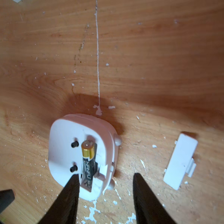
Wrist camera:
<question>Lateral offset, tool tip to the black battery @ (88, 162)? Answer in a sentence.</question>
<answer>The lateral shift required before the jaws line up with the black battery @ (88, 162) is 2.1cm left.</answer>
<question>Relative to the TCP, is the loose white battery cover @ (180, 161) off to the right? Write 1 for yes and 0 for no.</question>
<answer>1</answer>
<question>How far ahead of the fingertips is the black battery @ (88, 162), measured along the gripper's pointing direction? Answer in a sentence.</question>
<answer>Along the tool axis, the black battery @ (88, 162) sits beyond the tool tip by 3.8cm.</answer>
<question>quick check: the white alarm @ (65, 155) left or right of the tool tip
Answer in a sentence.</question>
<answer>To bring the tool in line with the white alarm @ (65, 155), nudge it left.</answer>
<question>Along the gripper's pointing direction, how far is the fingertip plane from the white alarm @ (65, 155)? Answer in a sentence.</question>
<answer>Looking down the gripper's axis, the fingertips are behind the white alarm @ (65, 155) by 5.9cm.</answer>
